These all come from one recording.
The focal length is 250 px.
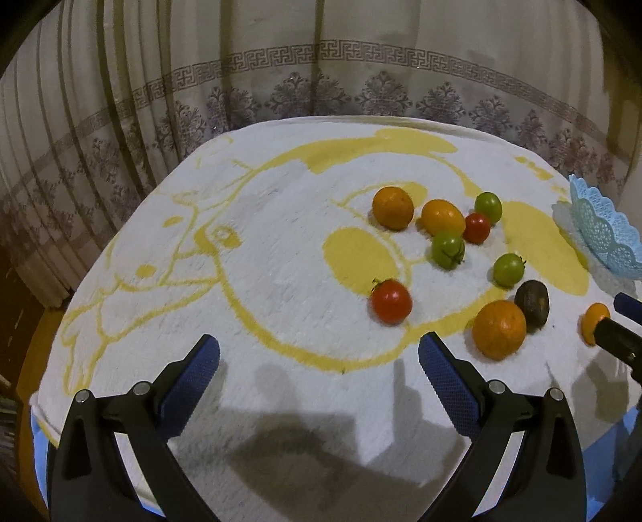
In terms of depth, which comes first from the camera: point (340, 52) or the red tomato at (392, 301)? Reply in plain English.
The red tomato at (392, 301) is nearer.
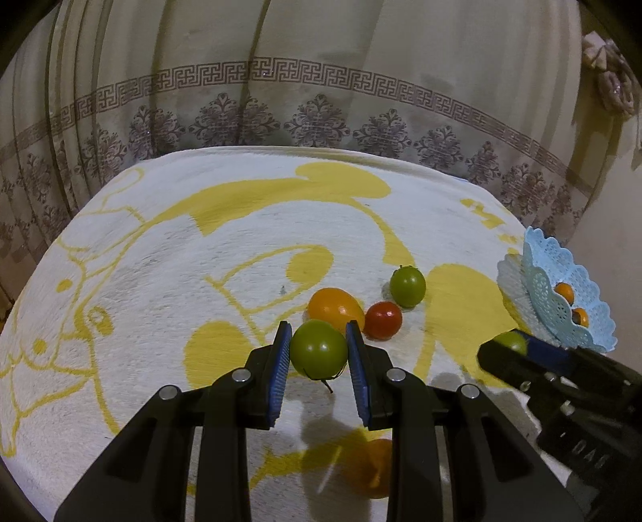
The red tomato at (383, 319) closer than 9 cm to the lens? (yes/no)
No.
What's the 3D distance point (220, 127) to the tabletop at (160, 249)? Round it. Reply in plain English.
Approximately 36 cm.
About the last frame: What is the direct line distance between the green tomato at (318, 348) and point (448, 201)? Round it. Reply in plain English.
Somewhere around 37 cm.
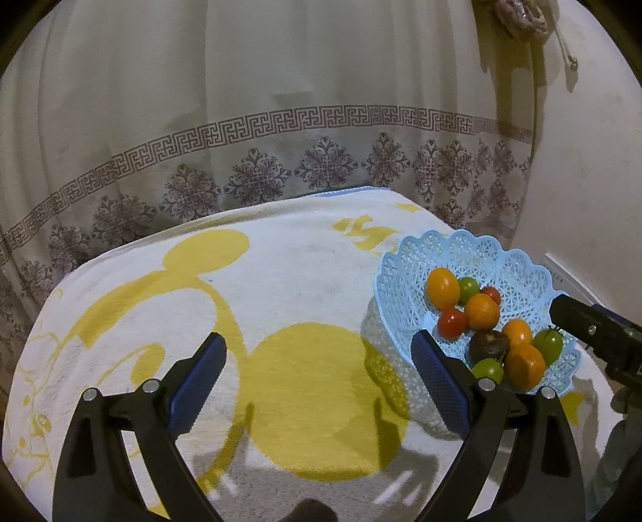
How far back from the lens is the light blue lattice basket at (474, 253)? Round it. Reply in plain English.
Somewhere near 25 cm.
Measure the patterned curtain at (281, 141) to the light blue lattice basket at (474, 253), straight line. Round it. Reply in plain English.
I get 41 cm.
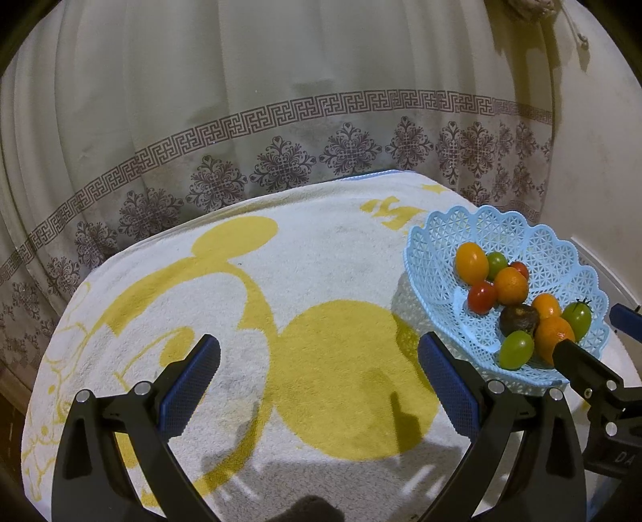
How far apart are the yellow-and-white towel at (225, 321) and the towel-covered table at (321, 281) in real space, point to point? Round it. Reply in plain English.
Straight line: 11 cm.
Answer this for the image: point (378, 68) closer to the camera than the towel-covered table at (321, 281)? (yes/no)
No.
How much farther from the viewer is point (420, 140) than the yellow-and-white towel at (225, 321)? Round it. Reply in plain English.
Looks like 27 cm.
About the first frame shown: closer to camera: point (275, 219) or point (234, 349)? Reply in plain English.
Point (234, 349), it seems.
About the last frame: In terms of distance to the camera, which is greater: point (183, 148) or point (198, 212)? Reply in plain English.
Point (198, 212) lies farther out.
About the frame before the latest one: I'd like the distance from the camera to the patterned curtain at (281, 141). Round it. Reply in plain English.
Close to 46 cm.
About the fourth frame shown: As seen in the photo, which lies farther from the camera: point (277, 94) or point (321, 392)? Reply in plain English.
Point (277, 94), I'd say.
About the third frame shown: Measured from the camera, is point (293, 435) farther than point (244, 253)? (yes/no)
No.
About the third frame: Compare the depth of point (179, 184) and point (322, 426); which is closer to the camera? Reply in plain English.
The nearer one is point (322, 426).
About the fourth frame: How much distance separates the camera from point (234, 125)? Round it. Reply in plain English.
Estimated at 41 cm.
